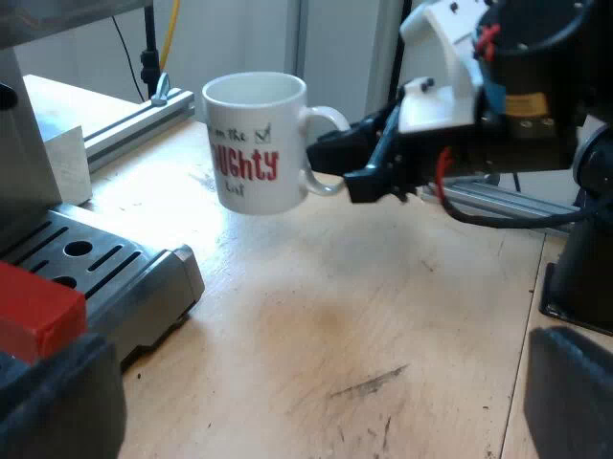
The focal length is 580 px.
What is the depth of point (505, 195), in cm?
63.0
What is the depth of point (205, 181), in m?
0.63
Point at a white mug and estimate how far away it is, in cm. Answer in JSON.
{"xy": [259, 114], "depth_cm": 41.2}
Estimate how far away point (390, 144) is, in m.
0.38
